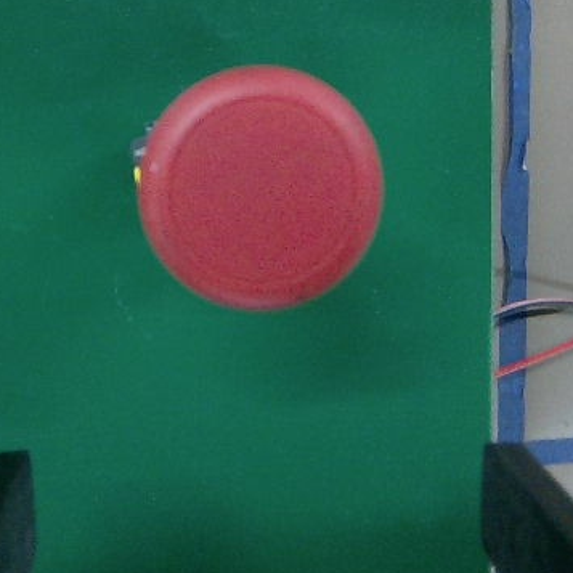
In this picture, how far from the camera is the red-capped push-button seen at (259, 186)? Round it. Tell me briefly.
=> About 6 inches from the camera.
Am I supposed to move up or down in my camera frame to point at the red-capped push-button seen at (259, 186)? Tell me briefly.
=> Should be up.
